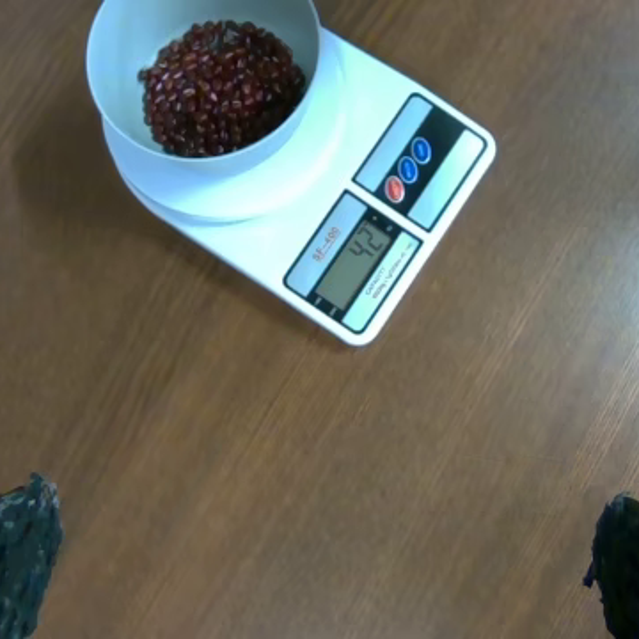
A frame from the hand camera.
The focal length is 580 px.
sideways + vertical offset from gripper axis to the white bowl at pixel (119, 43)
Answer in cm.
left: 11.7, then up: 7.0
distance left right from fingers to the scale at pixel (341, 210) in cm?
right: 0.3
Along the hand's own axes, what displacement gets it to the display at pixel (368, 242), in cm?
right: 1.9, then down: 3.6, then forward: 25.3
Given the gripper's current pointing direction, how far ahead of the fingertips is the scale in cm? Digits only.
26.2
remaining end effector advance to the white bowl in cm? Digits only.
27.2
